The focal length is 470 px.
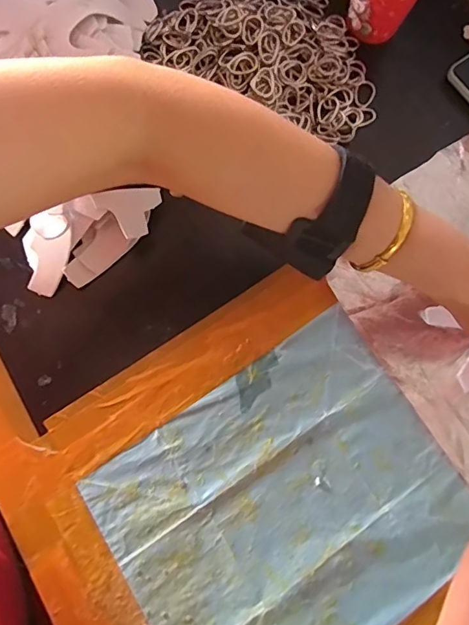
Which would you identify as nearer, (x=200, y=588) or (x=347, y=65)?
(x=200, y=588)

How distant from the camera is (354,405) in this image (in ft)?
1.253

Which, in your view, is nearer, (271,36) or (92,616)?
(92,616)

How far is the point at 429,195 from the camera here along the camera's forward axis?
0.418 metres

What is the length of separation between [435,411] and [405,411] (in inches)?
0.98

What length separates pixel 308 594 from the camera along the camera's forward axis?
1.176ft

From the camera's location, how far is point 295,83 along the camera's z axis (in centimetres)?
41.5

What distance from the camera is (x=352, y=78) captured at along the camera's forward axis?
1.393ft

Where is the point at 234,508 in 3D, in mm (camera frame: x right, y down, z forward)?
(0, 142, 365)

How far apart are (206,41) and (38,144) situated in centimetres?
28.8

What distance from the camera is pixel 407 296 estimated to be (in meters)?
0.402

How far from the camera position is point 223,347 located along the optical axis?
0.383 metres

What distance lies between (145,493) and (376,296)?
0.780ft

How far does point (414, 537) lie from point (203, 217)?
1.073 feet

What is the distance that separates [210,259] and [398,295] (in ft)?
0.637

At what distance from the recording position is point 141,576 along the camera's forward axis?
0.354 meters

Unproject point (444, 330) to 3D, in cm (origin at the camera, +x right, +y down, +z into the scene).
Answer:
(17.4, 1.3, 39.7)

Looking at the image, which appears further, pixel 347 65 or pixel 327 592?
pixel 347 65

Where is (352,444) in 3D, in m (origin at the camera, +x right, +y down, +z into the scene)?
(0.092, 0.100, 0.378)

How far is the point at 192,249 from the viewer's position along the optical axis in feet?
1.599

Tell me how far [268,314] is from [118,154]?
0.200 meters
